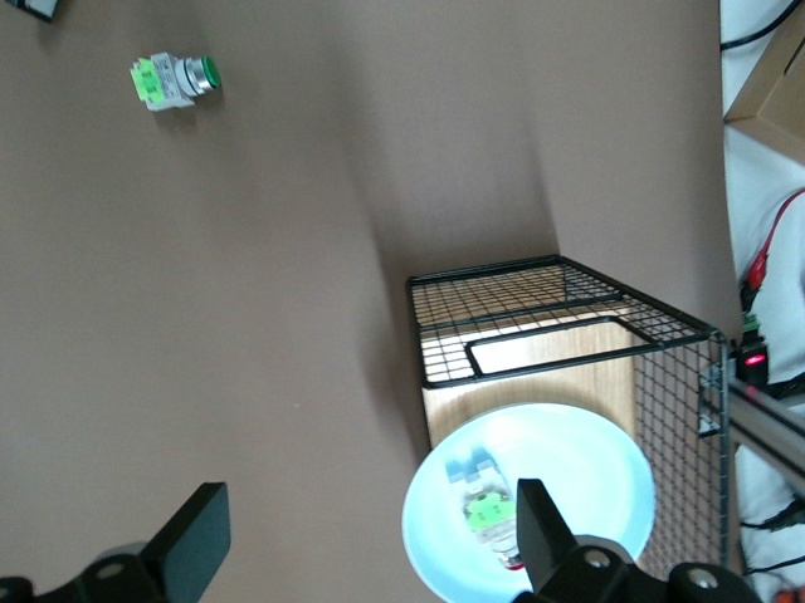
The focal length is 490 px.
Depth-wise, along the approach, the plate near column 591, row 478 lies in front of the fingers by 7.8 in.
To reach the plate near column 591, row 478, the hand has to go right.
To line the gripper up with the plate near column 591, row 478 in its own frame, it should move 5.9 in right and 3.4 in down.
